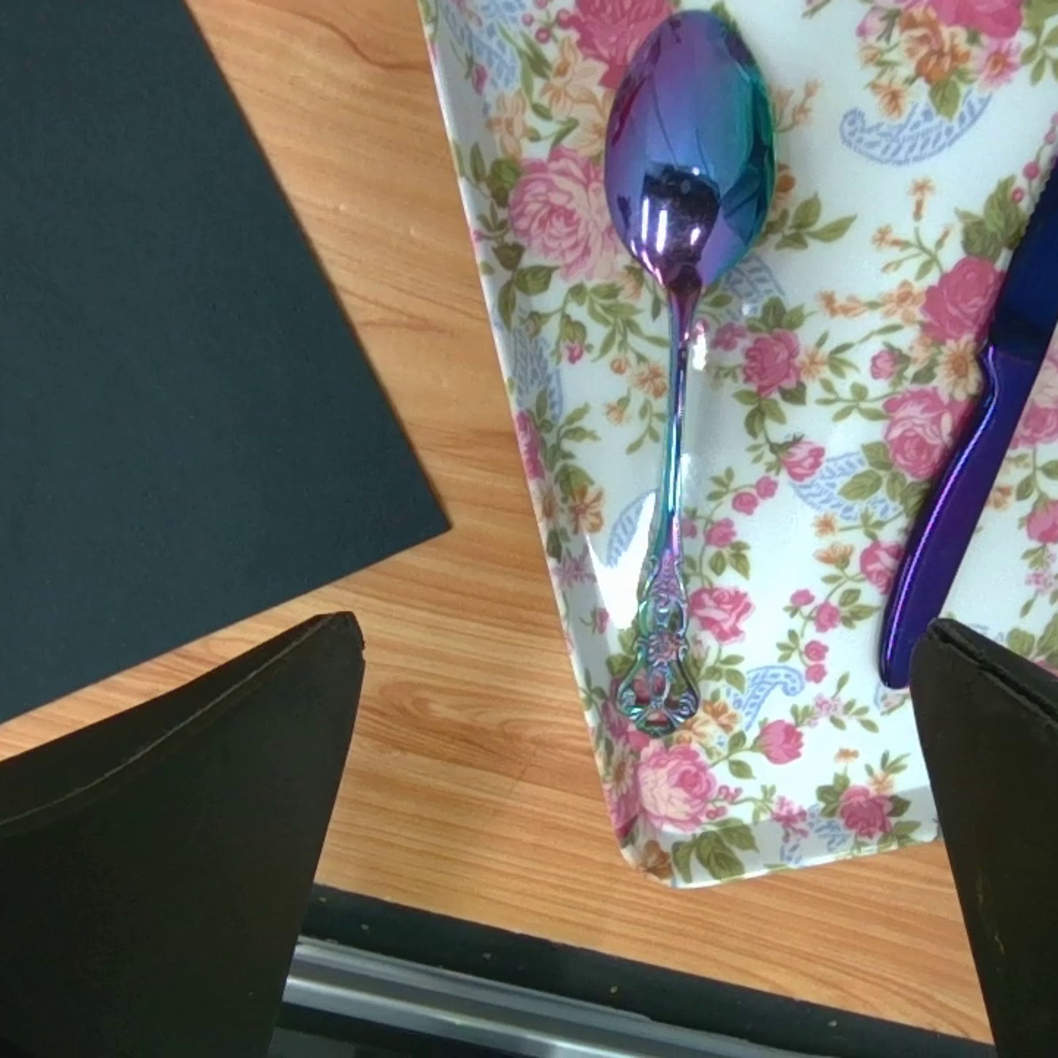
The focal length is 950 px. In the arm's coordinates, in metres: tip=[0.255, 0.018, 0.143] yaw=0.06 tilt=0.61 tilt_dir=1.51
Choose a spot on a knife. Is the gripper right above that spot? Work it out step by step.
Knife: at (1019, 353)
Where the gripper would land: (596, 465)
Offset right in the picture ≈ 0.118 m
Offset up in the picture ≈ 0.032 m
Picture right, in the arm's axes = (cos(yaw), sin(yaw)) = (cos(0.06), sin(0.06)) = (0.998, 0.060)
Picture up, in the arm's axes = (-sin(yaw), cos(yaw)) = (-0.060, 0.998)
Move = offset right × picture right + offset up × picture up = 0.118 × (0.998, 0.060) + 0.032 × (-0.060, 0.998) = (0.116, 0.039) m
Goal = tip + move = (0.255, 0.018) + (0.116, 0.039) = (0.371, 0.057) m
Distance to move = √(0.116² + 0.039²) = 0.122 m
Lined up (within 0.02 m)? 0.122 ≥ 0.02, so no
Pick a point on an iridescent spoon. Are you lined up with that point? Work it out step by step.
Iridescent spoon: at (672, 397)
Where the gripper would land: (596, 465)
Offset right in the picture ≈ 0.020 m
Offset up in the picture ≈ 0.022 m
Picture right, in the arm's axes = (cos(yaw), sin(yaw)) = (cos(0.06), sin(0.06)) = (0.998, 0.060)
Picture up, in the arm's axes = (-sin(yaw), cos(yaw)) = (-0.060, 0.998)
Move = offset right × picture right + offset up × picture up = 0.020 × (0.998, 0.060) + 0.022 × (-0.060, 0.998) = (0.019, 0.023) m
Goal = tip + move = (0.255, 0.018) + (0.019, 0.023) = (0.274, 0.041) m
Distance to move = √(0.019² + 0.023²) = 0.030 m
Lined up (within 0.02 m)? 0.030 ≥ 0.02, so no
